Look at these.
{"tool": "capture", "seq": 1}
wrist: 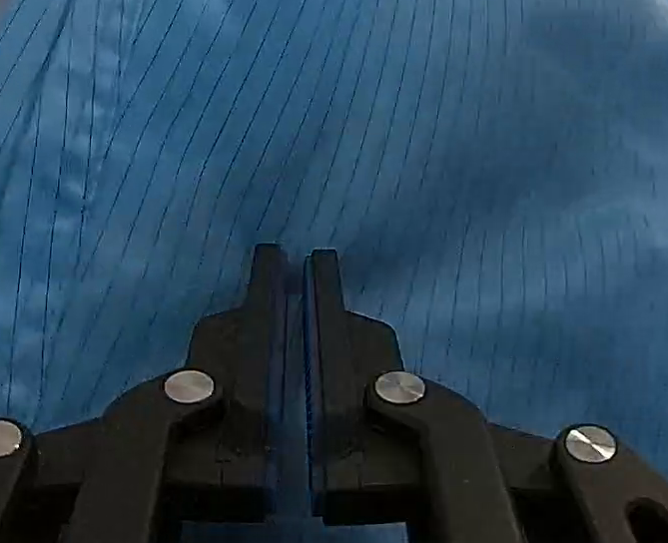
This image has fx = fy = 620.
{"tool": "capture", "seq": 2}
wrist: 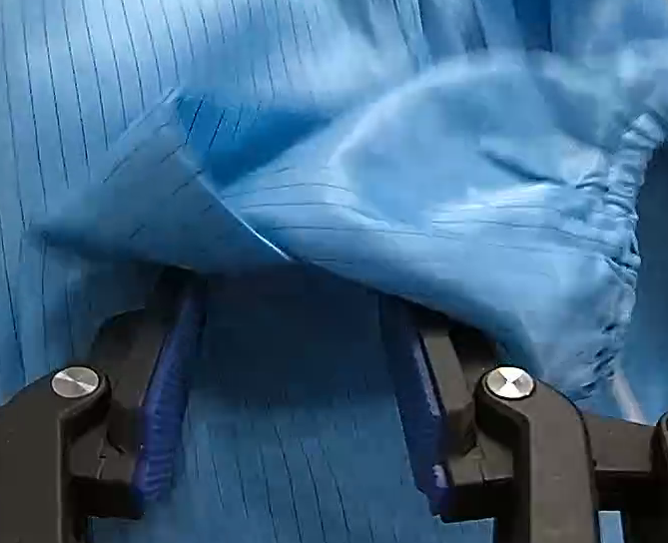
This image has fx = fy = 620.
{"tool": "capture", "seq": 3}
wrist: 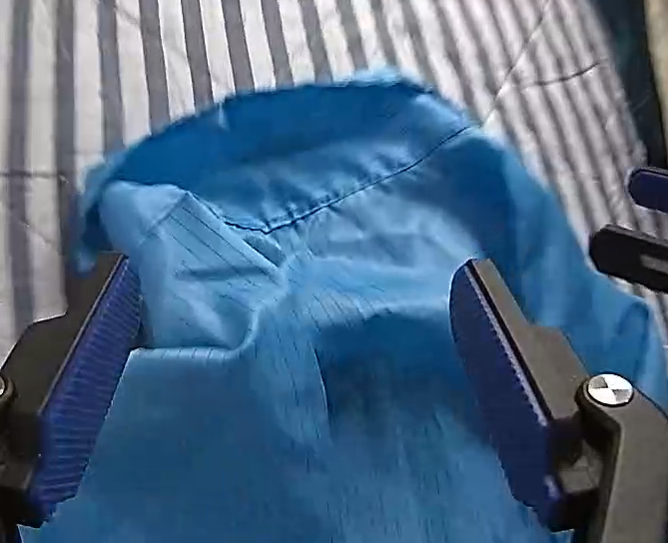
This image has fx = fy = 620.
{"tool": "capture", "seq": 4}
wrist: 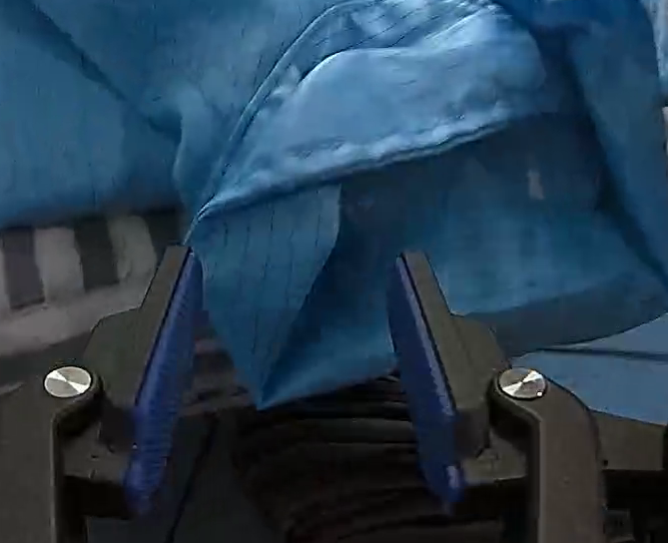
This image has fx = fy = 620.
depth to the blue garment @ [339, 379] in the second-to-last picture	23.7 cm
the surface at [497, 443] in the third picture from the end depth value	8.3 cm
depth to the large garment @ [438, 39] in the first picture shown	14.7 cm
